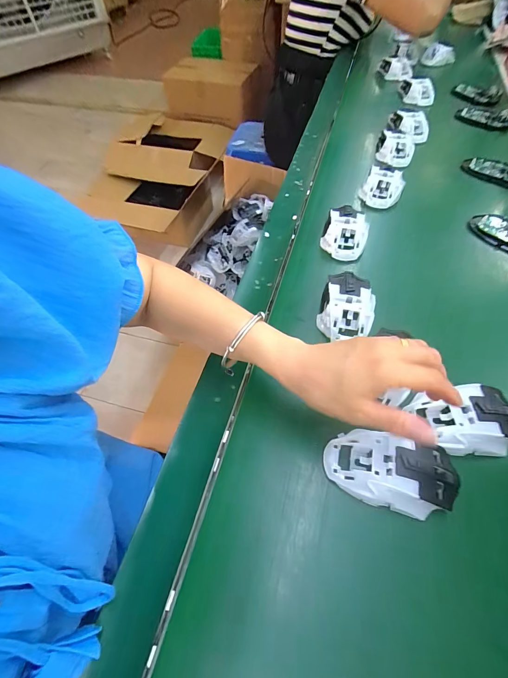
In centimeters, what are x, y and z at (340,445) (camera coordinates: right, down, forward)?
(8.5, 10.5, 30.6)

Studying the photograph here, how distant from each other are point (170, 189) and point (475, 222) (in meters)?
1.418

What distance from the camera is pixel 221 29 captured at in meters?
1.789

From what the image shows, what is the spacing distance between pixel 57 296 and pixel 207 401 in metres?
0.189

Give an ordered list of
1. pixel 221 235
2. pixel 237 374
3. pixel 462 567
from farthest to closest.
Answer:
pixel 221 235 > pixel 237 374 > pixel 462 567

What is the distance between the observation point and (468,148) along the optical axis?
2.435ft

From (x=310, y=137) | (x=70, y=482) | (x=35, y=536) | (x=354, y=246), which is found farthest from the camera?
(x=310, y=137)

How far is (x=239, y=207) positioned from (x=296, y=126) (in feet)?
1.327

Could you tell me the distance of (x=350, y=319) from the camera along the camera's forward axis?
38.8 cm

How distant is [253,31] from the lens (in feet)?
5.133

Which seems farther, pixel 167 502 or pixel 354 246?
pixel 354 246

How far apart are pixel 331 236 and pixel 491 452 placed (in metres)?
0.335

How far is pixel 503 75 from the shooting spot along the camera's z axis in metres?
0.897

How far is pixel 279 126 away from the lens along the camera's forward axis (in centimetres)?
116.2

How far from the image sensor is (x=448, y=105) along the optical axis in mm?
792

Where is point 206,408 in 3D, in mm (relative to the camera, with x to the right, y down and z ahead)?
(-52, 78, 344)

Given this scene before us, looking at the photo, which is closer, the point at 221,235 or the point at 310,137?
the point at 310,137

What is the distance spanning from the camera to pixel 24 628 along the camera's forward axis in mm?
177

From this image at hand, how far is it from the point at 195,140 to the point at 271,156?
0.736 metres

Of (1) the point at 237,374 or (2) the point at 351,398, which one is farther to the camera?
(1) the point at 237,374

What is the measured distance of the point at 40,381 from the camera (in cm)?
18.3

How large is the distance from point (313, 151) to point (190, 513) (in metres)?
0.672

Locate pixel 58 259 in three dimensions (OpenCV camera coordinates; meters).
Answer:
(-0.123, -0.050, 0.198)
